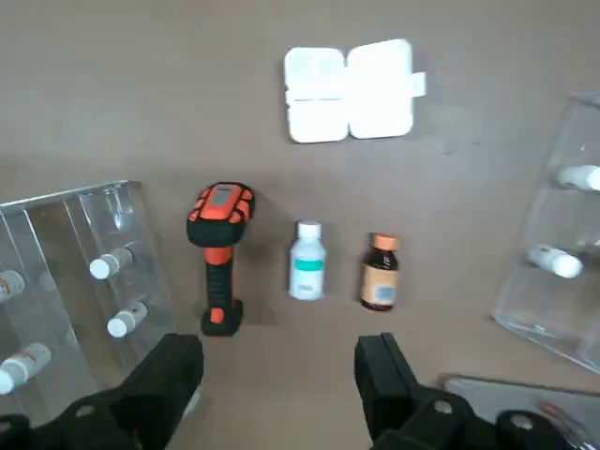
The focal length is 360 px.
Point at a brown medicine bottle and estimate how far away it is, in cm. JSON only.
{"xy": [380, 266], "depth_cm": 46.9}
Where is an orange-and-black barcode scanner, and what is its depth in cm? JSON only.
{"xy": [223, 210], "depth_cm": 43.0}
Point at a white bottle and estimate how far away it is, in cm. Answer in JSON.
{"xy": [307, 264], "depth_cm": 46.9}
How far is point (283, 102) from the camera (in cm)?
47.0
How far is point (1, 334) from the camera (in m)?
0.488
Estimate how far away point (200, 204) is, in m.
0.453
